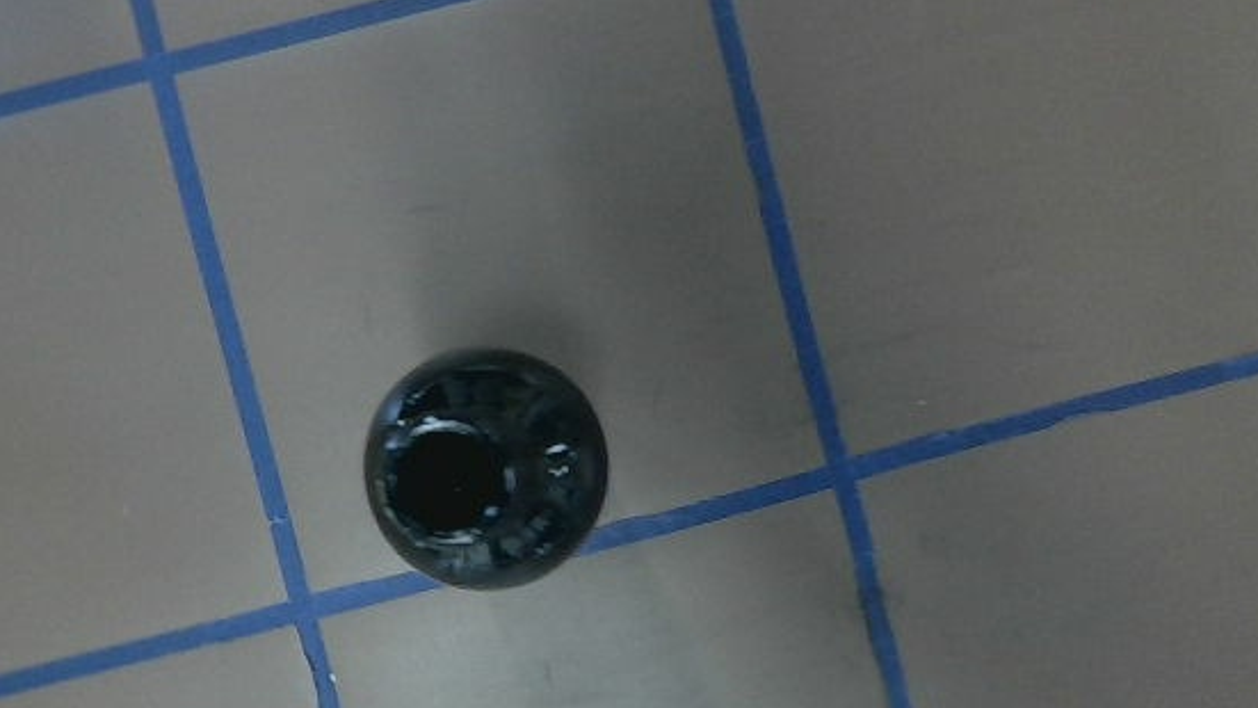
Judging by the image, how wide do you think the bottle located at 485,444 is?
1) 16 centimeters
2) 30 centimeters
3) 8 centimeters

3) 8 centimeters

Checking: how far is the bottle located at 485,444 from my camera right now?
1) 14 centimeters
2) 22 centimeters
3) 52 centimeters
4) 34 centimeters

4) 34 centimeters

